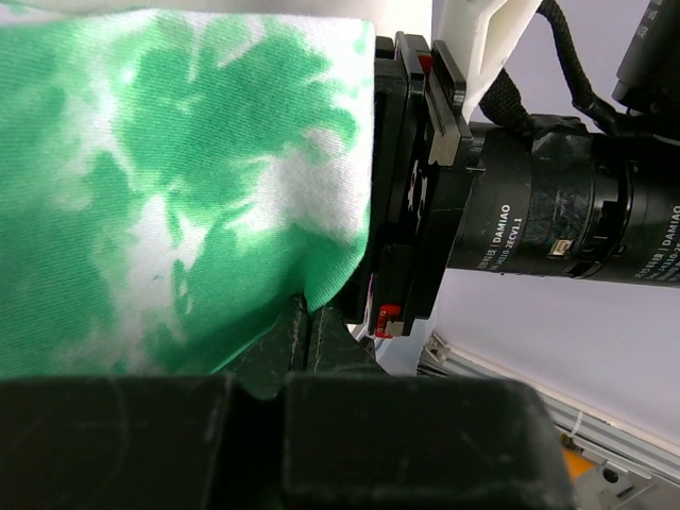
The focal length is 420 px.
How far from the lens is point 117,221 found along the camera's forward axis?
111 millimetres

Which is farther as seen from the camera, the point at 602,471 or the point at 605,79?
the point at 602,471

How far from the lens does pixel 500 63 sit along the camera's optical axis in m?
0.113

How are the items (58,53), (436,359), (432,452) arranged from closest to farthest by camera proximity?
(432,452) < (58,53) < (436,359)

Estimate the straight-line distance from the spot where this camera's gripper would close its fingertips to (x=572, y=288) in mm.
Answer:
451

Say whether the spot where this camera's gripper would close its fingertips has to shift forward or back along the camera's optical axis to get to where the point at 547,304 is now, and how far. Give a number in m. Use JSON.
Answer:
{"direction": "forward", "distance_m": 0.381}

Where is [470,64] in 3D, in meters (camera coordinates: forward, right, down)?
(0.114, 0.038, -0.054)

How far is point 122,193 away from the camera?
0.109 metres

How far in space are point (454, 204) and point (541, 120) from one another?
0.175 feet

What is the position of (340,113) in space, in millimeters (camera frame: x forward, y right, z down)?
(111, 2, -39)

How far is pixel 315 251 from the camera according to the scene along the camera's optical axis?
0.129 metres

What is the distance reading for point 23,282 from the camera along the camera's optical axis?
101 mm

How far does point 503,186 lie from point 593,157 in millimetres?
34

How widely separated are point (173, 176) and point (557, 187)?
0.122 meters

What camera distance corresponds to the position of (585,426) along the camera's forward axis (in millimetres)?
614

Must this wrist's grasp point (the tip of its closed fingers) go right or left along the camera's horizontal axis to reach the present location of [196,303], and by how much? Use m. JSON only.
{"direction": "left", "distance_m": 0.036}

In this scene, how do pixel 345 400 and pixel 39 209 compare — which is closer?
pixel 345 400

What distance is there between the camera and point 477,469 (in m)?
0.030

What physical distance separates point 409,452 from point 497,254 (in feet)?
0.429

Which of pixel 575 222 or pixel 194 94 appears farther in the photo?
pixel 575 222

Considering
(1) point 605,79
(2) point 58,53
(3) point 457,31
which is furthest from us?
(1) point 605,79

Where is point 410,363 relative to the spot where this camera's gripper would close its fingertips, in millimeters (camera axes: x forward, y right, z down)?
(504, 129, 148)

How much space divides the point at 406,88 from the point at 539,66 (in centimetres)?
29.4

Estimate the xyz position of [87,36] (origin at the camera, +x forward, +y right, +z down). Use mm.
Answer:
(91, -54, -49)

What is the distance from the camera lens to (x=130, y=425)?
0.032 m

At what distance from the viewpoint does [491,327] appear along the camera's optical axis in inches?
24.59

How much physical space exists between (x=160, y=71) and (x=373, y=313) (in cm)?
10.9
